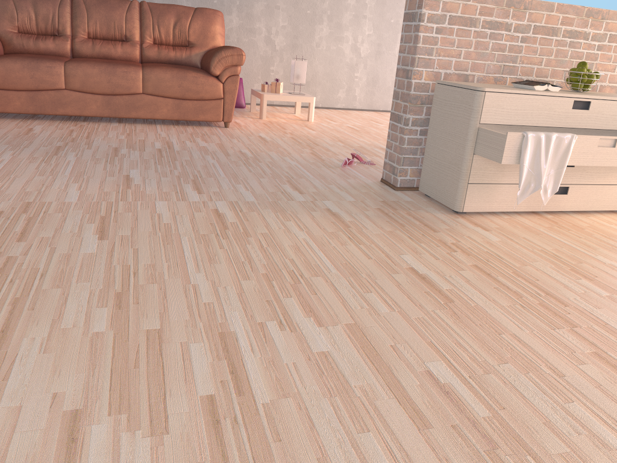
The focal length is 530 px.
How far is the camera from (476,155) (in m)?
2.54

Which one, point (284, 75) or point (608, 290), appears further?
point (284, 75)

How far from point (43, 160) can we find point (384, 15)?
15.3 ft

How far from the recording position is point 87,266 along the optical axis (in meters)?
1.72

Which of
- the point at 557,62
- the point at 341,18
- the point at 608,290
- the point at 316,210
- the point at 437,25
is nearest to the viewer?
the point at 608,290

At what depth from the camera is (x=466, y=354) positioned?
1406 mm

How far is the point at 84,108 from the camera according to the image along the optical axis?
163 inches

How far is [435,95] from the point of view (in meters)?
2.78

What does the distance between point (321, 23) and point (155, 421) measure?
581 centimetres

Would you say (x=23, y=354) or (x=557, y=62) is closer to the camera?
(x=23, y=354)

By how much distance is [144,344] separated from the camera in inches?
52.0

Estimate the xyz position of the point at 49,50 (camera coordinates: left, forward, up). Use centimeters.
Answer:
(215, 444, 150)

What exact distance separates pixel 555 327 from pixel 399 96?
1.70 meters

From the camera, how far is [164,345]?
4.34 feet

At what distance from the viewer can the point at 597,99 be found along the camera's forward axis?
8.64ft

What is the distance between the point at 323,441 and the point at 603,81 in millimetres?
3009

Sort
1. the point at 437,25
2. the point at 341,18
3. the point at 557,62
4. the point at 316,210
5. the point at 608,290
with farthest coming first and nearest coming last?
the point at 341,18 > the point at 557,62 > the point at 437,25 > the point at 316,210 > the point at 608,290

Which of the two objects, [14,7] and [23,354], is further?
[14,7]

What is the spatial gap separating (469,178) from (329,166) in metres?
1.08

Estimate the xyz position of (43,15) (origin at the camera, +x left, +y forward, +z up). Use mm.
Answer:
(2211, 4451, 1799)

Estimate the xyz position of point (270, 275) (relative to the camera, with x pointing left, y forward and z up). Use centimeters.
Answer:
(13, 177, -15)

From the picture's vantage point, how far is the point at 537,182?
2408mm

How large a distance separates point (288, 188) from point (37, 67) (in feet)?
7.90
